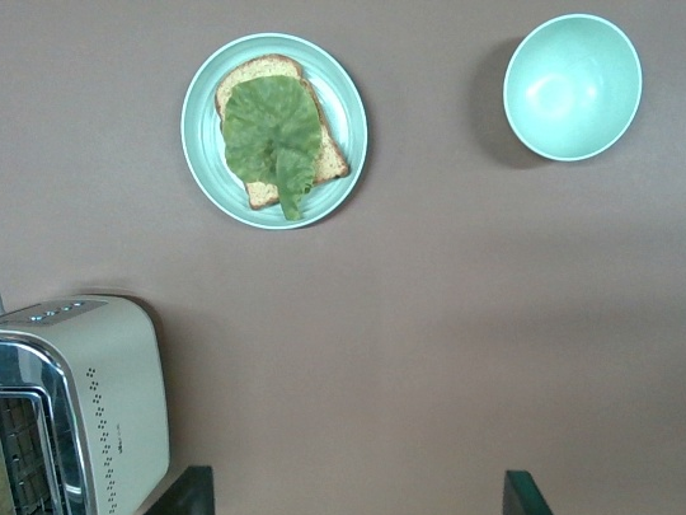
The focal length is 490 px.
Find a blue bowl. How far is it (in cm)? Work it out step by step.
Location: (573, 76)
Endpoints: (503, 87), (640, 87)
Size in the image = 640 - 503 = 137 px
Real size ~ 13.4 cm
Depth = focal length * real size / size in the image = 490 * 13.4 / 137 = 47.9 cm
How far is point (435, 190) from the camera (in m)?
0.557
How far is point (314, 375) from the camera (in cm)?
61.1
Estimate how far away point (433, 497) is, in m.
0.647
